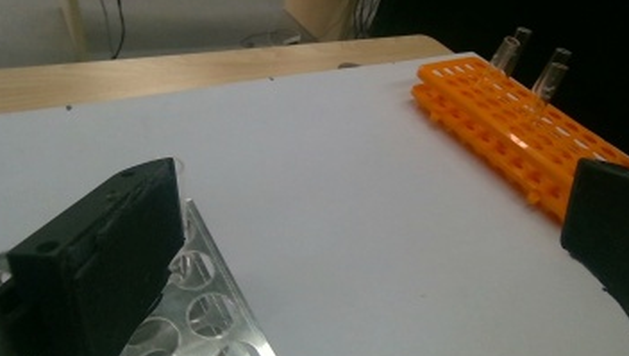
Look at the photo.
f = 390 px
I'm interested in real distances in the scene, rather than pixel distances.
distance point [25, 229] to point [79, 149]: 0.078 m
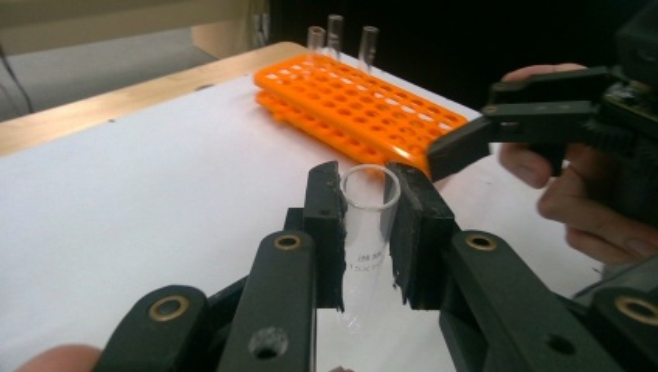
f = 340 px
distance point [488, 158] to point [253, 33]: 1.593 m
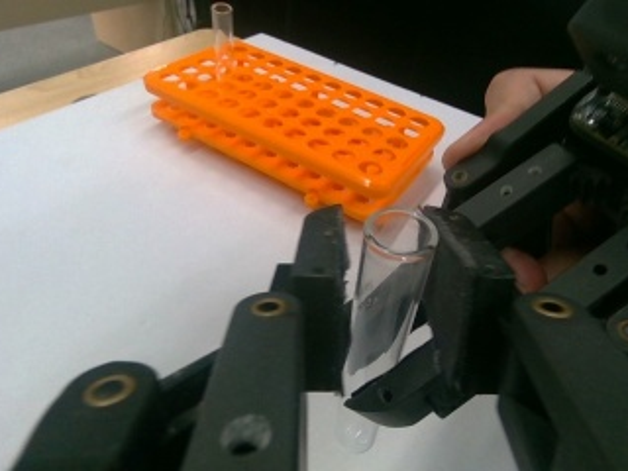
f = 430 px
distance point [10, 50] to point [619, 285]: 2.406 m
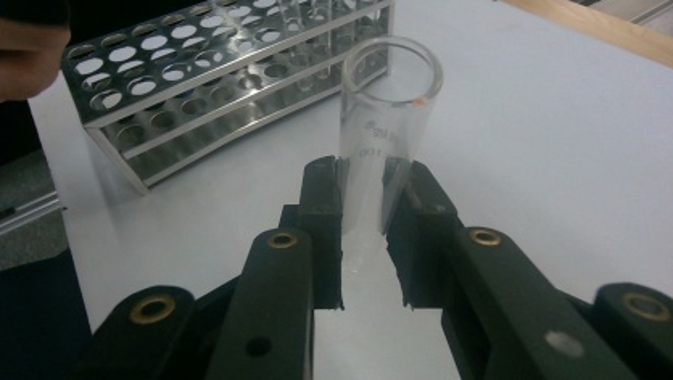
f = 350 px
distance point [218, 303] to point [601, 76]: 0.385 m
